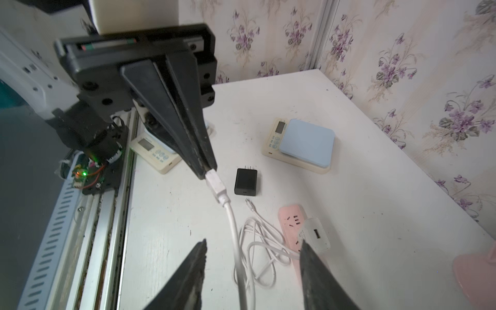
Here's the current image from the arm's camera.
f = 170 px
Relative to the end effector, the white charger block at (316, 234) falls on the right.
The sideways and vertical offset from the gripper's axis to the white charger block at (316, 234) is 4 inches right and 5 inches down.
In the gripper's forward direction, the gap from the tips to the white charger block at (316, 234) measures 5 inches.
